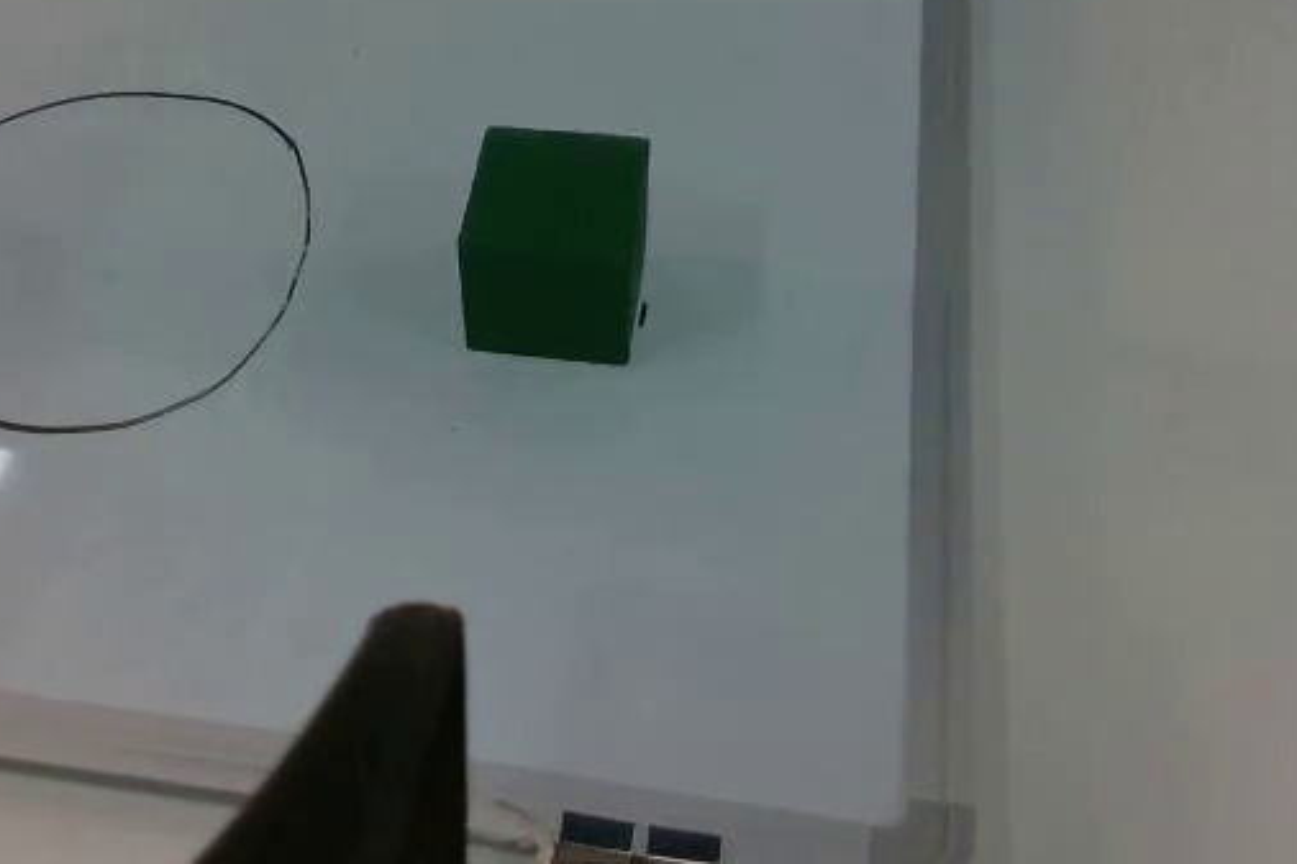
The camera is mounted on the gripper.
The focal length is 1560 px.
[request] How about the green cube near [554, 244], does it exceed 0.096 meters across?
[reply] No
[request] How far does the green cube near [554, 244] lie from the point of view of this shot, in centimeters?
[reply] 42.6 centimeters, roughly.
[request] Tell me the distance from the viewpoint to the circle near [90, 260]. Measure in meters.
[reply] Roughly 0.503 meters.
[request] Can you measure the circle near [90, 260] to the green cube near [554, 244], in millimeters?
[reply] Estimated: 167 millimeters.
